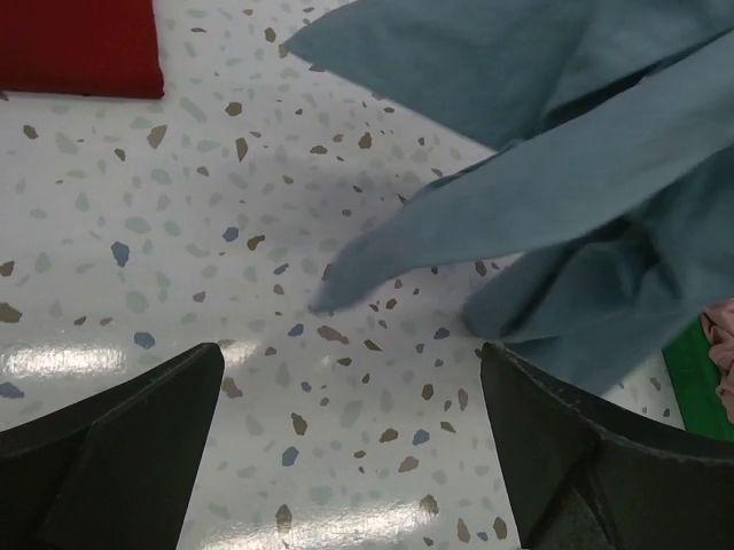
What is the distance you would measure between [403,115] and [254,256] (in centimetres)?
25.6

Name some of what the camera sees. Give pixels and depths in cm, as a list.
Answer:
- green-edged tray (702, 384): 52.4 cm

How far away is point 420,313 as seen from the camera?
1.473 feet

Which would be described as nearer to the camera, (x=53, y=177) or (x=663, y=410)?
(x=53, y=177)

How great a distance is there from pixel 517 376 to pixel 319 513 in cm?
30.3

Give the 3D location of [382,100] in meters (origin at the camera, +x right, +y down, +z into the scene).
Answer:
(0.009, -0.208, 0.520)

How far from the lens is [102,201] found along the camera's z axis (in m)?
0.36

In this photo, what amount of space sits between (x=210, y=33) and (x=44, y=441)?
1.604 feet

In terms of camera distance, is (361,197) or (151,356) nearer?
(151,356)

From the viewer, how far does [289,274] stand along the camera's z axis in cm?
40.8

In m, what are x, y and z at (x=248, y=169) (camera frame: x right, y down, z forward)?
(-0.120, -0.105, 0.425)

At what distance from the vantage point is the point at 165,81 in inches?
16.53

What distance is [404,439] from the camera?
40.1 cm

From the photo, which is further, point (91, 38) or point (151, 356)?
point (91, 38)

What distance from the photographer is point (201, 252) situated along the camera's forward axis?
382 millimetres

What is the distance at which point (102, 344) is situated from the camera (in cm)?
33.2

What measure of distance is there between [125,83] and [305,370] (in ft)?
0.97

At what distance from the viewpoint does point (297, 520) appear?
346 millimetres
